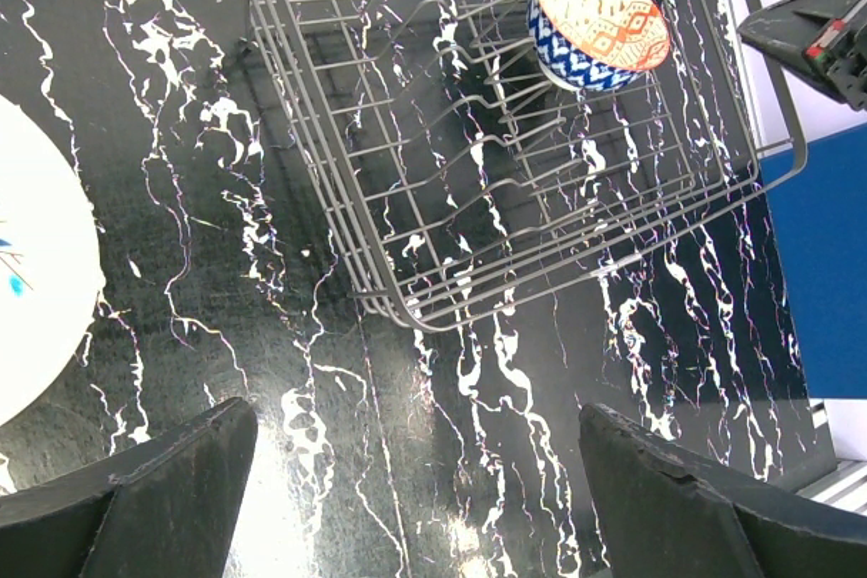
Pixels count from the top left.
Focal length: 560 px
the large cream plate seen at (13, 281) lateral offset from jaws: left by 21.2 centimetres
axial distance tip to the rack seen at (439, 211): 26.4 centimetres
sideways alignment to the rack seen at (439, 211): right by 1.0 centimetres
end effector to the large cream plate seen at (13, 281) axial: 12.5 centimetres
